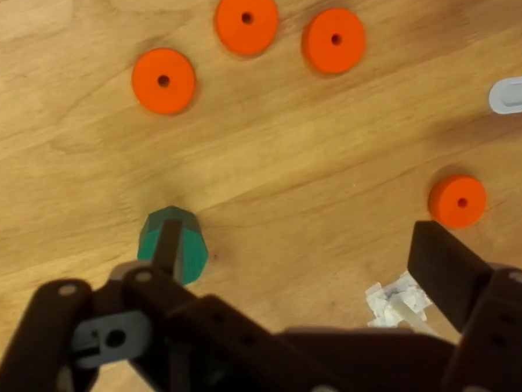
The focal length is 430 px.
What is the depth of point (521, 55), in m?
0.283
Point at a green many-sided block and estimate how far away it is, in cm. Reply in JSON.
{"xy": [192, 248], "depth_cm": 23.6}
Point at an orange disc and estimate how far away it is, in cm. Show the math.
Pixel: (164, 79)
Edges: (163, 48), (163, 114)
Apparent size = 114 - 48 = 66 px
Physical size ≈ 3.7 cm
Depth = focal length · physical size / apparent size = 430 · 3.7 / 66 = 24.1 cm
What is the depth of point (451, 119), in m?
0.285
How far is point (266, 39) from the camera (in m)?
0.247
